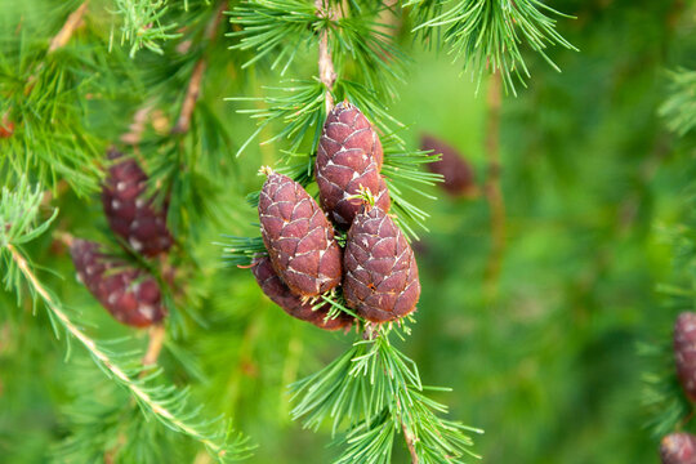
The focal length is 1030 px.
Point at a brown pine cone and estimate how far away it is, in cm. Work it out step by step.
Location: (298, 237)
Edges: (268, 170), (321, 293)
Apparent size = √((321 − 268)² + (293 − 170)²) = 134 px
Actual size ≈ 2.8 cm
Distance = focal length × actual size / apparent size = 1030 × 2.8 / 134 = 21.5 cm
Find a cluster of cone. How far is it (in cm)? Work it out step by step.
Location: (317, 245)
Edges: (333, 108), (340, 328)
Apparent size = √((340 − 333)² + (328 − 108)²) = 220 px
Actual size ≈ 4.7 cm
Distance = focal length × actual size / apparent size = 1030 × 4.7 / 220 = 22.0 cm
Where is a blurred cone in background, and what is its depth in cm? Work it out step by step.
Location: (134, 208)
Edges: (108, 152), (155, 254)
Apparent size = √((155 − 108)² + (254 − 152)²) = 112 px
Actual size ≈ 3.0 cm
Distance = focal length × actual size / apparent size = 1030 × 3.0 / 112 = 27.6 cm
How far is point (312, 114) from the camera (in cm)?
24.5
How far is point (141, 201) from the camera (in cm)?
27.5
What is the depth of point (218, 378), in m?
0.349
